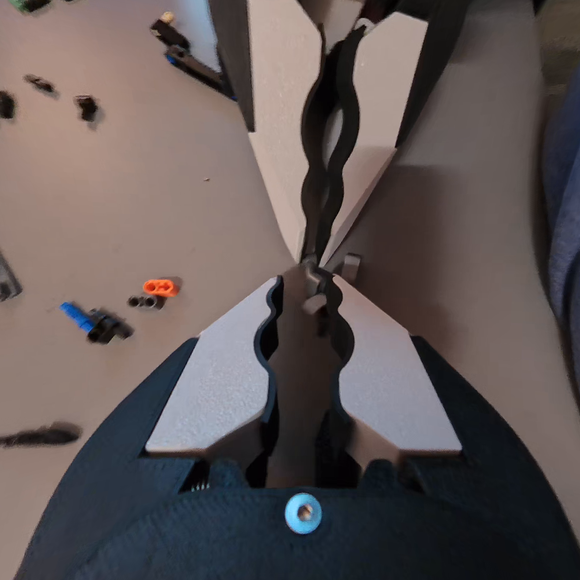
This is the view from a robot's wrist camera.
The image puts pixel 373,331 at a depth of 3.7 in.
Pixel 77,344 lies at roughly 6.5 in from the camera.
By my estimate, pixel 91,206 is 7.3 in from the camera.
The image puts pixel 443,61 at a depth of 4.6 in.
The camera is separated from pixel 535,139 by 7.0 in.
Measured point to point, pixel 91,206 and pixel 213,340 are 5.7 in apart.
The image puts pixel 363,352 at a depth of 3.4 in.
